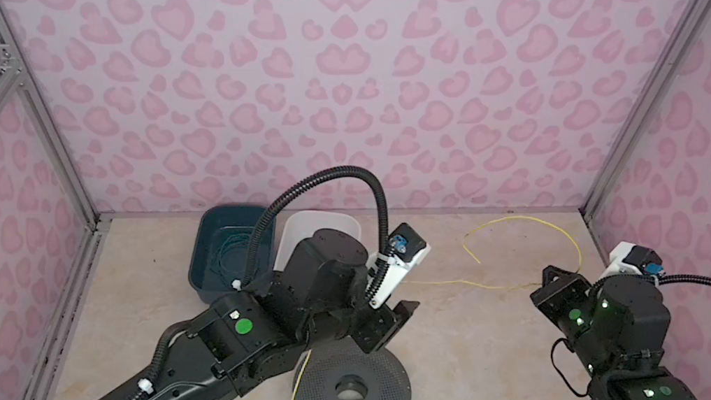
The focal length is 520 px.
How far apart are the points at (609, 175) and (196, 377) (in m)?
1.084
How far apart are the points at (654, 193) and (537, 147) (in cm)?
24.1
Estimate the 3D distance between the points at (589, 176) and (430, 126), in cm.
41.2
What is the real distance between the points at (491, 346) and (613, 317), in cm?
45.5
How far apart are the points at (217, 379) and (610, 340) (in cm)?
42.9
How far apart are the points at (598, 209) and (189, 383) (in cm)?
113.4
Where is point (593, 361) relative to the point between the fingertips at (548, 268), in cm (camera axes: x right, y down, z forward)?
-2.4, 10.2, -16.8
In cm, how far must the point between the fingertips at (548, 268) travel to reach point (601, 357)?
20.1
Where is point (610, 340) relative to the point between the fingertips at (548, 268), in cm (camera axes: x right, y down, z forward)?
-1.8, 7.4, -19.2
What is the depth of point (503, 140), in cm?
111.7
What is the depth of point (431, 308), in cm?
106.4
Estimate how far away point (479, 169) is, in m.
1.177
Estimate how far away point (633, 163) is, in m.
1.117
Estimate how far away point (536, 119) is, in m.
1.080
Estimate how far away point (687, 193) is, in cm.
96.6
